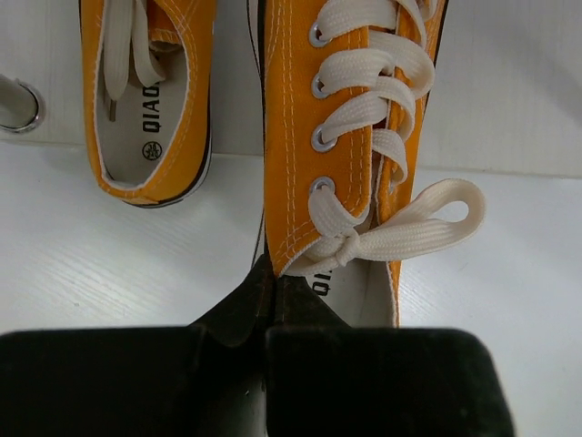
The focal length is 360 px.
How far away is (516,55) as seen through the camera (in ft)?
0.90

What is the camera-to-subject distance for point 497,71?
27.2cm

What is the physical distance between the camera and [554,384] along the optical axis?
14.30 inches

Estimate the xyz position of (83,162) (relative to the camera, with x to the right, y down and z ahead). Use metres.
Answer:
(-0.163, -0.047, 0.273)

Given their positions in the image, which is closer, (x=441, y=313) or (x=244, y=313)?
(x=244, y=313)

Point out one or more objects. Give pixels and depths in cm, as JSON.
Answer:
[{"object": "metal shelf leg", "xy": [18, 104], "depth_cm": 19.2}]

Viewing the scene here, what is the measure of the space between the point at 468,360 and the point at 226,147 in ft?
0.72

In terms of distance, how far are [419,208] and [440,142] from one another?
0.16 metres

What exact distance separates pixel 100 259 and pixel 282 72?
0.23 meters

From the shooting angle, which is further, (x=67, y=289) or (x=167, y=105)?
(x=67, y=289)

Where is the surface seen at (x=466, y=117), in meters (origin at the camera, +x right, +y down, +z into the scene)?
(0.131, -0.080, 0.267)

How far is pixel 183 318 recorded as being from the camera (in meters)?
0.29

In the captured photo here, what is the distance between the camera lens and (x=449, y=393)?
3.0cm

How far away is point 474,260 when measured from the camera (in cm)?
34.3

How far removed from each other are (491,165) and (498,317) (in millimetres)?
166

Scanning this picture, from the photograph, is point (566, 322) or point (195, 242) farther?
point (566, 322)

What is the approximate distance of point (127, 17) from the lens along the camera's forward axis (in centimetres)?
15.9

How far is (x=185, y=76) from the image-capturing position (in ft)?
0.60
